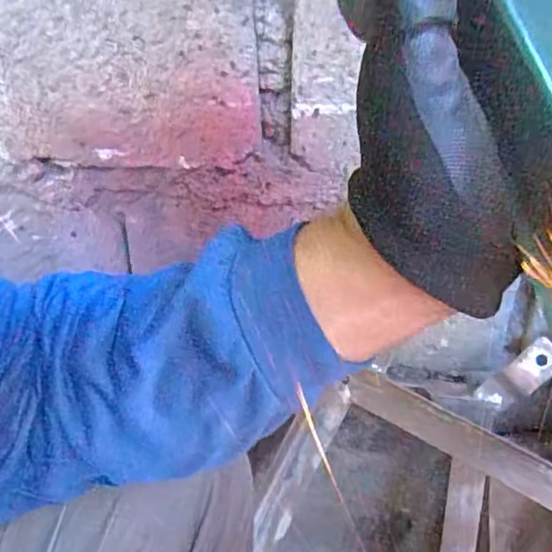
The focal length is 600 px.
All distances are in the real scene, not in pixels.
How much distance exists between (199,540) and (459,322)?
383 mm

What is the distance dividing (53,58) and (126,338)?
35.6cm

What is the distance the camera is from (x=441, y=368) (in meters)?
0.673

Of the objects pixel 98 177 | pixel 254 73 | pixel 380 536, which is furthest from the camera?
pixel 380 536

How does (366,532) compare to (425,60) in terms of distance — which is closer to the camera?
(425,60)

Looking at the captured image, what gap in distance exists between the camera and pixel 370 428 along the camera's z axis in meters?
0.722

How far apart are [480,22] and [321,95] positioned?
1.206 feet

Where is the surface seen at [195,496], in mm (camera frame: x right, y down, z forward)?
(-51, 139, 372)

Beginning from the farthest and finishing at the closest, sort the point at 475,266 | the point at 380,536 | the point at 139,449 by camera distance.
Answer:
the point at 380,536, the point at 139,449, the point at 475,266

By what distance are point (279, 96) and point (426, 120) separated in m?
0.390

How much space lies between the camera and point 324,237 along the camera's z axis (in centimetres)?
24.6

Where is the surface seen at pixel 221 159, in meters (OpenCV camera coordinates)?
(-0.052, -0.108, 0.578)

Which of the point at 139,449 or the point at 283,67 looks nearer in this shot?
the point at 139,449

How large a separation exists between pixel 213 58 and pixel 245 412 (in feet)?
1.182

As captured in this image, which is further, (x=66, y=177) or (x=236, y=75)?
(x=66, y=177)

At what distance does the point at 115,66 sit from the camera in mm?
544

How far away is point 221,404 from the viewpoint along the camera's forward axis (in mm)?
279

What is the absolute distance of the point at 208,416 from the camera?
283 mm

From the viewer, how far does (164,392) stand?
28.1 cm

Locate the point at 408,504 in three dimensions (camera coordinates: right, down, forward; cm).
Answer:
(17.7, 30.8, 79.0)

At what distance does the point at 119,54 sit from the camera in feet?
1.773

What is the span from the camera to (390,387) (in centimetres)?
60.7

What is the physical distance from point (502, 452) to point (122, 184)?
451 millimetres
